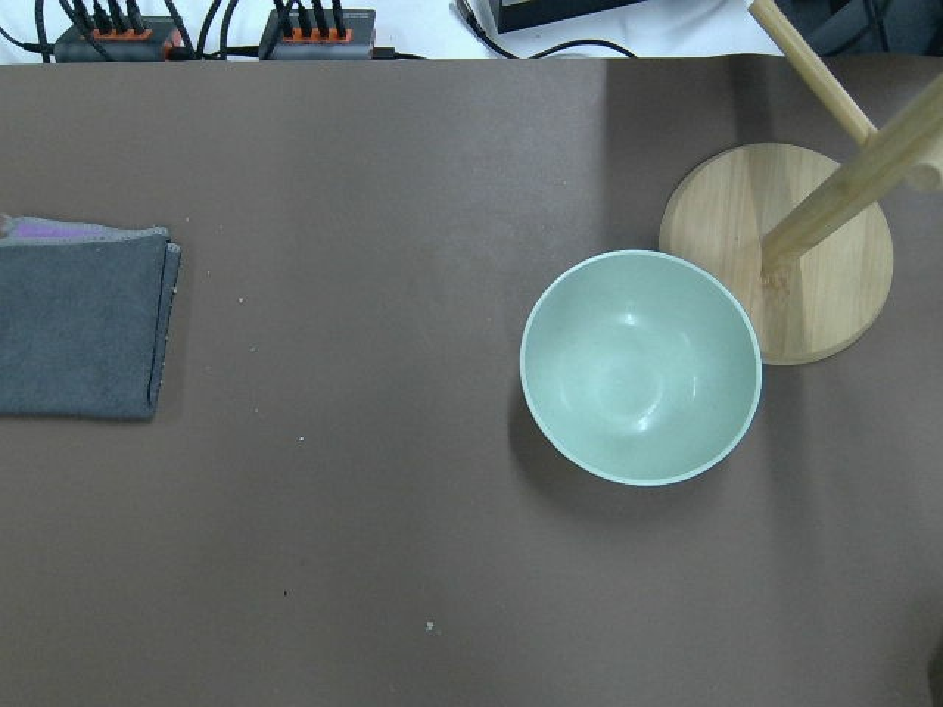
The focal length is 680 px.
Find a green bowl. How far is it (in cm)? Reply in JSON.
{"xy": [643, 367], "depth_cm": 42.5}
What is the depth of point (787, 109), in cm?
47.5
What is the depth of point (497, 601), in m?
0.408
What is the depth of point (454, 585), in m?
0.410
